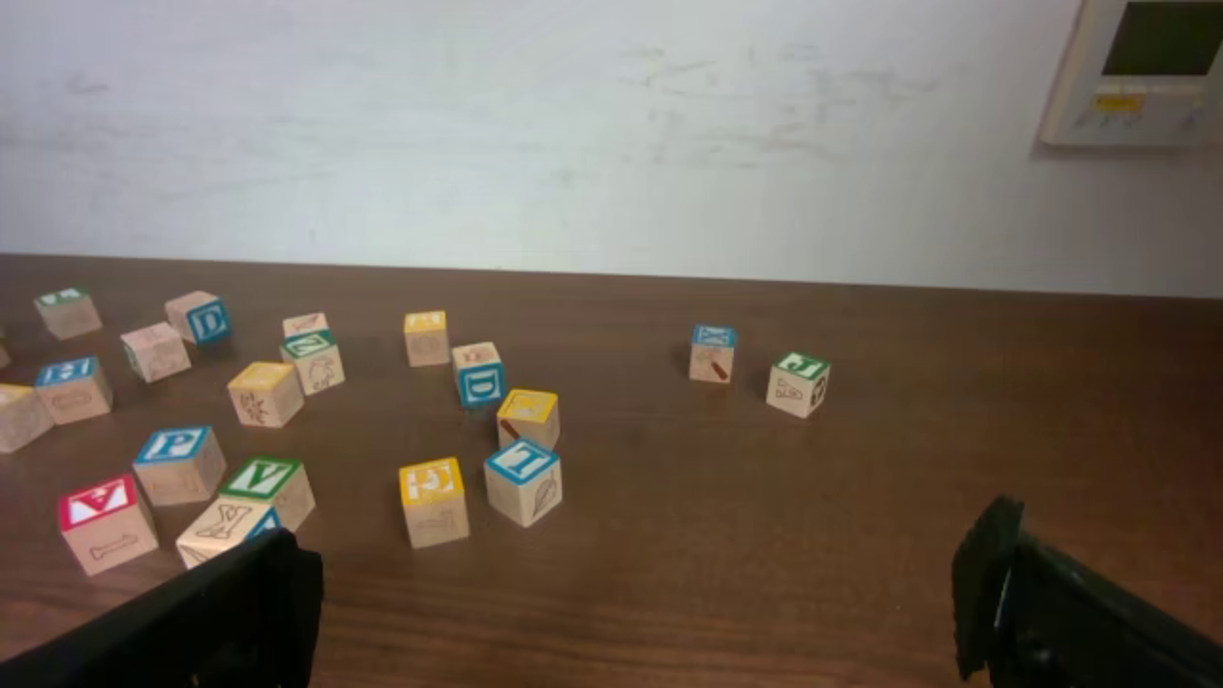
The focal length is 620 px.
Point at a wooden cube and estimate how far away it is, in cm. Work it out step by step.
Pixel: (107, 532)
Endpoints: (91, 487), (121, 562)
Size in the image = √((121 - 91)² + (562 - 487)²) = 81 px
Actual size ≈ 4.1 cm
Depth = focal length · actual size / size in the image = 620 · 4.1 / 81 = 31.4 cm
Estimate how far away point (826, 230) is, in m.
0.603
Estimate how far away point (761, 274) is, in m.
0.631
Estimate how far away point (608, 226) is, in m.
0.619
